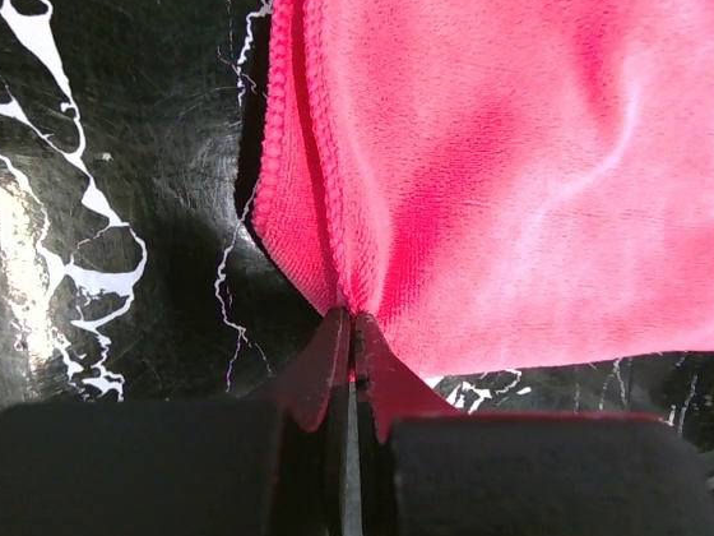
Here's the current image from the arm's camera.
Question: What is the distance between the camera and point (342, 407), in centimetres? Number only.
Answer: 8.4

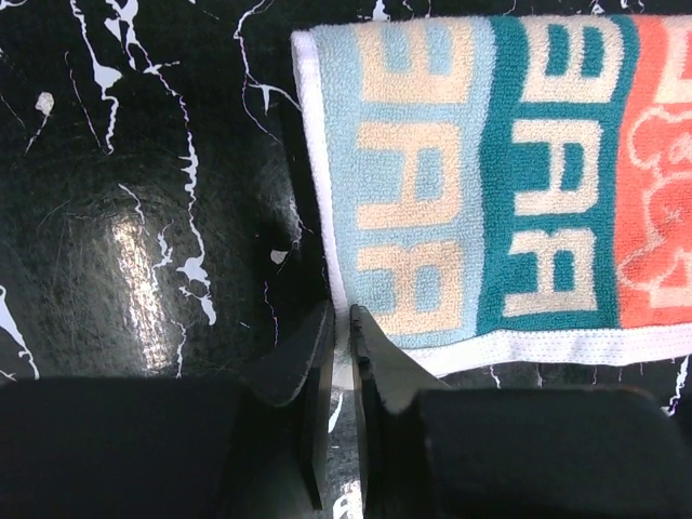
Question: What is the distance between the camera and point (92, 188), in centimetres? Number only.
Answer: 14.2

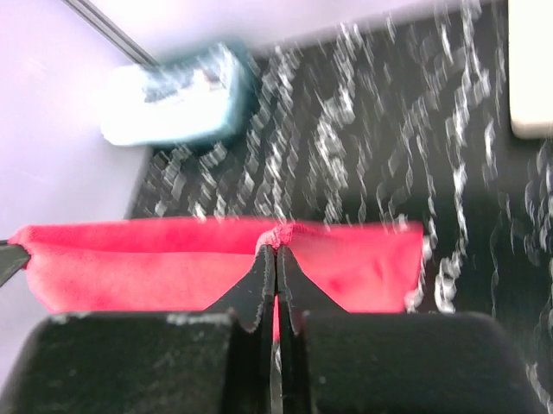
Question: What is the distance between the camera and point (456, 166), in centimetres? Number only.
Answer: 47.8

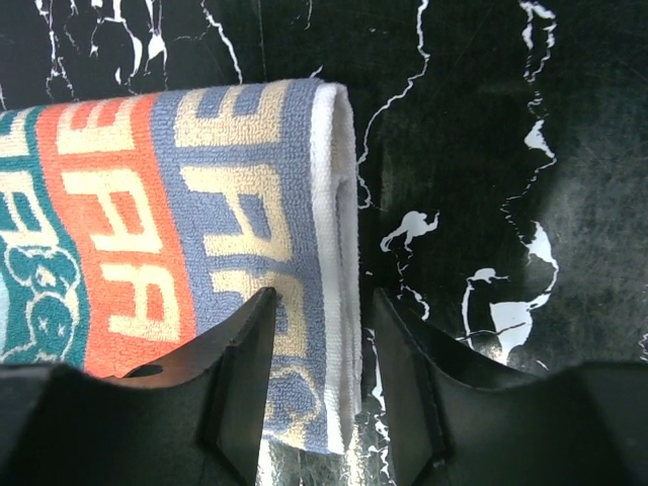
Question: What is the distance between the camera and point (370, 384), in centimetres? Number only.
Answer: 16.7

